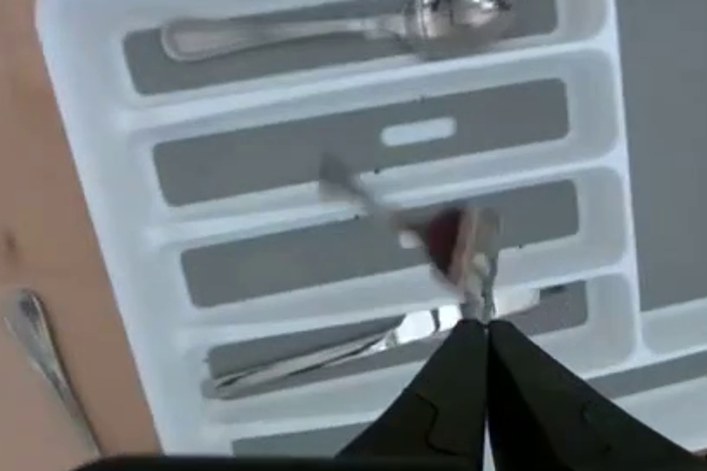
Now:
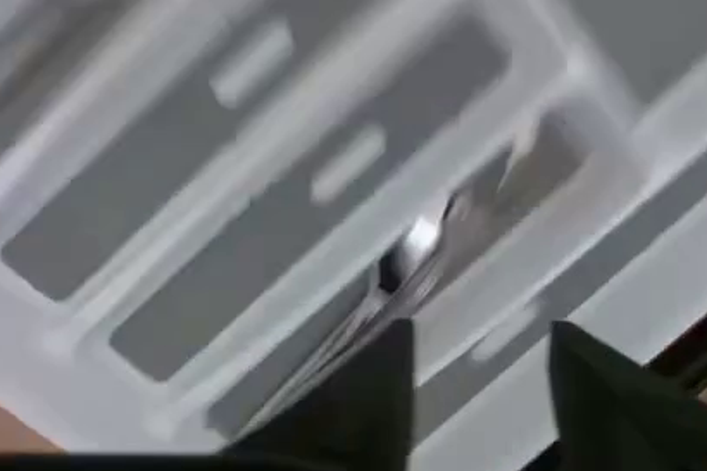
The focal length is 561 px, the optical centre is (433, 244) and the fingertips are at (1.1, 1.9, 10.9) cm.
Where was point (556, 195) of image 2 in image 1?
[562, 331]
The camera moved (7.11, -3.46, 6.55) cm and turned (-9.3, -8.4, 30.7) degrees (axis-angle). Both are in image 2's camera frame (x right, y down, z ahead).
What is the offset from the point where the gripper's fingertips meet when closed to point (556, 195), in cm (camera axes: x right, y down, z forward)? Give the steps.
Match in image 1: (562, 331)
Lens distortion: small
With the camera's turn undone = (562, 331) rotated by (9.3, 8.4, -30.7) degrees = (652, 142)
Parallax in x = 652 − 556 = 96 px
Pixels from centre = 652 − 433 = 219 px
Depth = (focal length × move right − pixels from centre × move ahead) / parallax = (561 × 7.11 − 219 × 6.55) / 96 = (3988.71 − 1434.45) / 96 = 2554.26 / 96 = 26.6 cm
Right of the camera = (x − centre x) × depth / focal length = (556 − 433) × 26.6 / 561 = 5.8 cm
Down from the camera = (y − centre y) × depth / focal length = (195 − 244) × 26.6 / 561 = -2.3 cm
Offset = (right, down, depth) − fingertips = (5.8, -2.3, 26.6) − (1.1, 1.9, 10.9) = (4.7, -4.2, 15.7) cm
Between the fingers? no
